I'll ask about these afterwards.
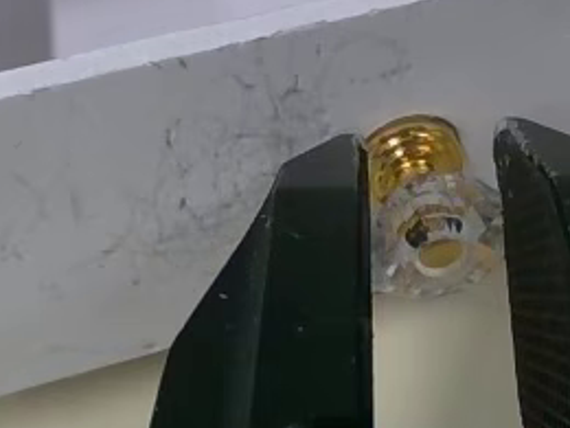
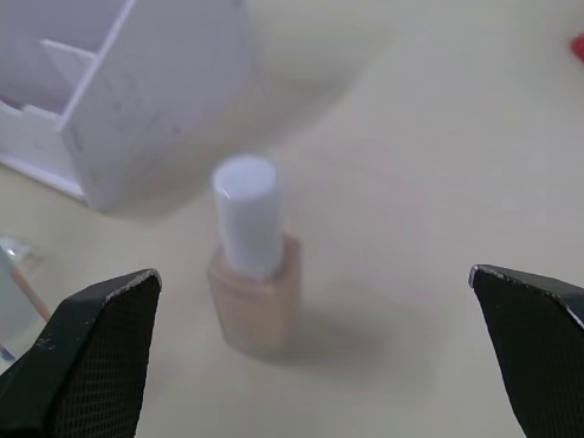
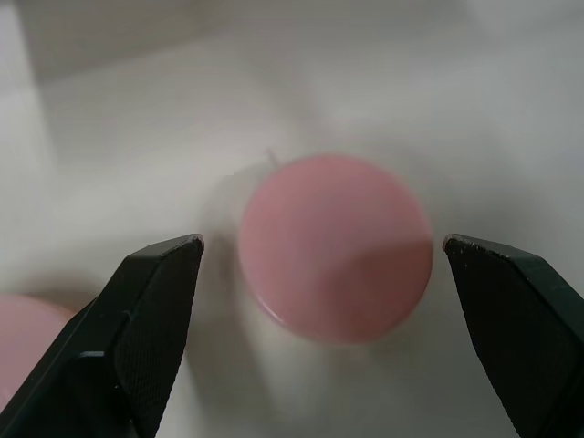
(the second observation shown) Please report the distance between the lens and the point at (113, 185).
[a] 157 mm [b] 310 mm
b
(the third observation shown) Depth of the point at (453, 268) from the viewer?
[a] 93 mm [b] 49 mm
a
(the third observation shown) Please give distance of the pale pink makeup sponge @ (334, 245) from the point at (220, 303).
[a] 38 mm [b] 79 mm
a
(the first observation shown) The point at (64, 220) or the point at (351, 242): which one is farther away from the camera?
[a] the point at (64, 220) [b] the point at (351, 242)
a
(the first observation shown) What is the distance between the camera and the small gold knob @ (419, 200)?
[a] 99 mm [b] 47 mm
a
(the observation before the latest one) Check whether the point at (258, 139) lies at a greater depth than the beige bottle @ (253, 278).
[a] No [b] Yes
b
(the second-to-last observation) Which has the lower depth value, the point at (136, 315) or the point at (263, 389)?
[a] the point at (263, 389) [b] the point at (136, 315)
b
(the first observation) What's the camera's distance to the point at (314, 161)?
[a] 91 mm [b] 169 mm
a
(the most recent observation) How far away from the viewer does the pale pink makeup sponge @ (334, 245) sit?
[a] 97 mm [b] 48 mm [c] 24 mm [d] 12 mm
a
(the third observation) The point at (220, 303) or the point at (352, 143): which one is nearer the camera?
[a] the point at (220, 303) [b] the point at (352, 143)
a
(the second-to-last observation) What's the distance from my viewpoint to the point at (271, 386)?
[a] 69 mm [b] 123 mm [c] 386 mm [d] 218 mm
d
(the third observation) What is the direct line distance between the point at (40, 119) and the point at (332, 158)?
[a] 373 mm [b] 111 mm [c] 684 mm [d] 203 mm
b
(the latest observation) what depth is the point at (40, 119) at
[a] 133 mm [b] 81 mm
a
